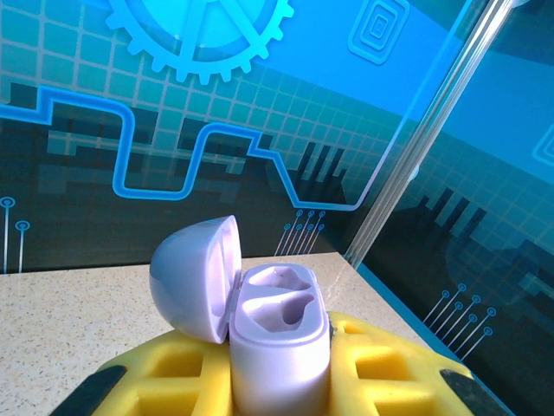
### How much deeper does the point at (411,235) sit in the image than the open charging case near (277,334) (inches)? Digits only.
31.6

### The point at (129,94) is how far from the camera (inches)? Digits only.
18.5

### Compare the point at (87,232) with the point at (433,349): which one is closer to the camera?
point at (87,232)

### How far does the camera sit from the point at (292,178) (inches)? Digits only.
28.3

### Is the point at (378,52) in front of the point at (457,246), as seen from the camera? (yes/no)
yes

